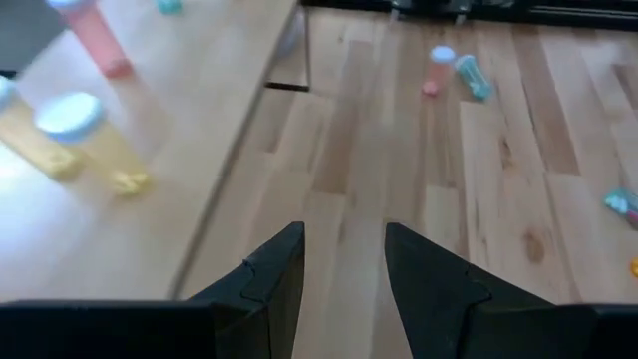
**Question:** Would swinging the camera left bring the pink bottle at 81,24 closer to the middle of the image?
**Answer:** yes

**Question:** Is the pixel column number of the pink bottle at 81,24 higher than that of the image's centre column?
**Answer:** no

**Question:** A rangefinder aimed at the yellow bottle at 72,120 accidentally measured the pink bottle at 81,24 instead. Is the resulting reading for the yellow bottle at 72,120 too low or too high?
**Answer:** too high

**Question:** If this image were split down the middle into two tiles, which tile would lack the yellow bottle at 72,120, left or right?
**Answer:** right

**Question:** With only the camera's flash as light, would the yellow bottle at 72,120 receive less flash light than the pink bottle at 81,24?
**Answer:** no

**Question:** In top-left-origin pixel coordinates, would checking whether the y of the pink bottle at 81,24 is below the y of the yellow bottle at 72,120 numerically return true?
**Answer:** yes

